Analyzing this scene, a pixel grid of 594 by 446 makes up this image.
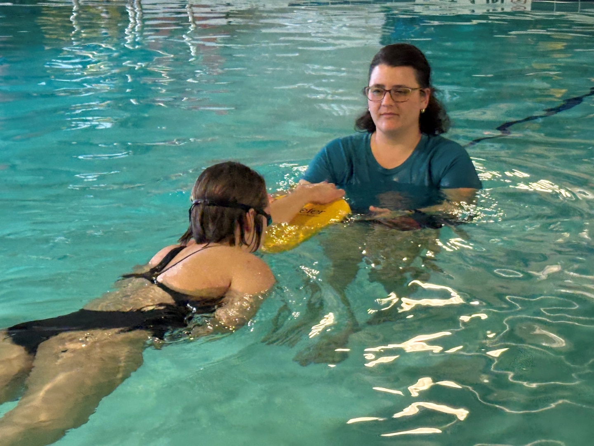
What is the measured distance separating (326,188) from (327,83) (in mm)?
4660

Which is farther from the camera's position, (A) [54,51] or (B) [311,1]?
(B) [311,1]

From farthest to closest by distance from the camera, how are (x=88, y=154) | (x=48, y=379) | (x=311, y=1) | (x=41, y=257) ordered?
(x=311, y=1) → (x=88, y=154) → (x=41, y=257) → (x=48, y=379)

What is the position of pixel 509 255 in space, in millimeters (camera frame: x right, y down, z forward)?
(1181, 178, 3633)

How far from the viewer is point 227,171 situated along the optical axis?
9.58 ft

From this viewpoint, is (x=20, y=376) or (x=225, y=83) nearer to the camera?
(x=20, y=376)

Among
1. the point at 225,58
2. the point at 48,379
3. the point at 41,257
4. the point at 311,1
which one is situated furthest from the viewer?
the point at 311,1

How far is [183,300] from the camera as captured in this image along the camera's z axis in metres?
2.78

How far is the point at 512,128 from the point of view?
6168mm

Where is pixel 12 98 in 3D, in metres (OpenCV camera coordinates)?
(-3.23, -1.42, 7.44)

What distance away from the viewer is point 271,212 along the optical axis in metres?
3.64

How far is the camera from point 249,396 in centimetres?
253

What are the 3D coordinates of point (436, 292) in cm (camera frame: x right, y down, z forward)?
(69, 34, 323)

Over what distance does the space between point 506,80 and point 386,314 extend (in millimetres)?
6101

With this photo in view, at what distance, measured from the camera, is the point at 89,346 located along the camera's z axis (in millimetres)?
2504

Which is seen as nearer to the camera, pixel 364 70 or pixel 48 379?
pixel 48 379

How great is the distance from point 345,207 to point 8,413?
2.17m

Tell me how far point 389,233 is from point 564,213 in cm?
130

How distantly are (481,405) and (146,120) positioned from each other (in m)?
4.97

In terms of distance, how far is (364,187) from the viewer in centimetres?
405

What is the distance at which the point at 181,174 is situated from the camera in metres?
5.02

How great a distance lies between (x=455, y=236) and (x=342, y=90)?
14.0ft

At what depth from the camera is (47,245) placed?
3.81 metres
